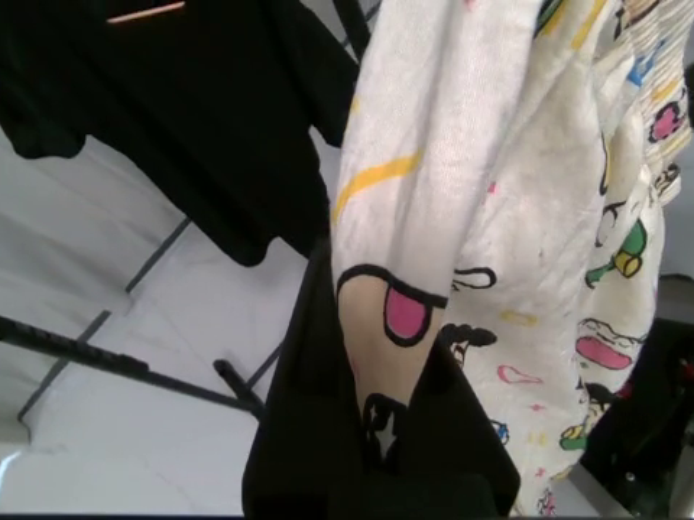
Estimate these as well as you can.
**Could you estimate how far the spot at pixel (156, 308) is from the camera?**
The depth is 60.0 inches.

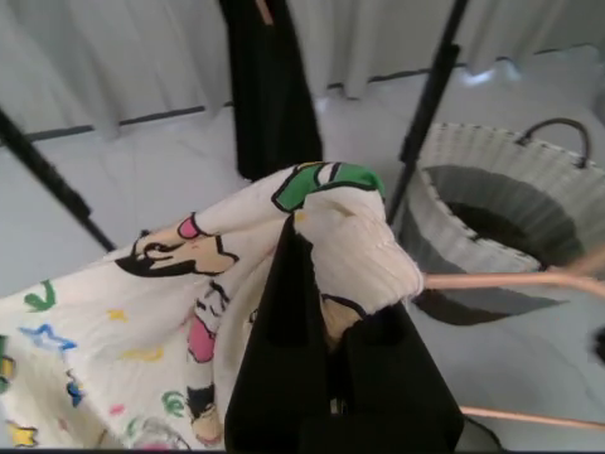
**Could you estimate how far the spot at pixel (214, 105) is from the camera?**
The depth is 60.7 inches.

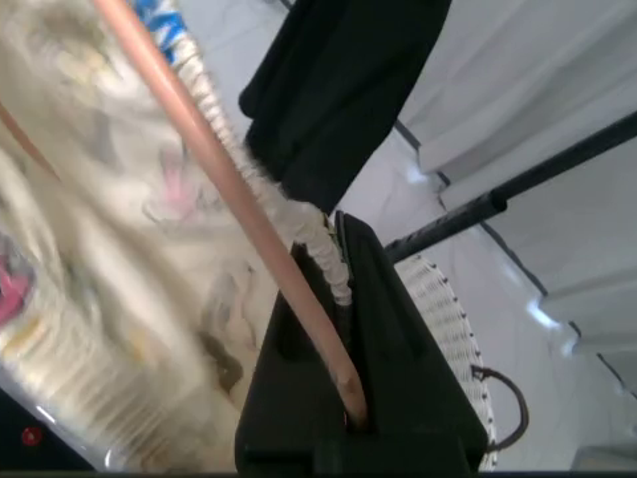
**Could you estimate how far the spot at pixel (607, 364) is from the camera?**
The depth is 61.6 inches.

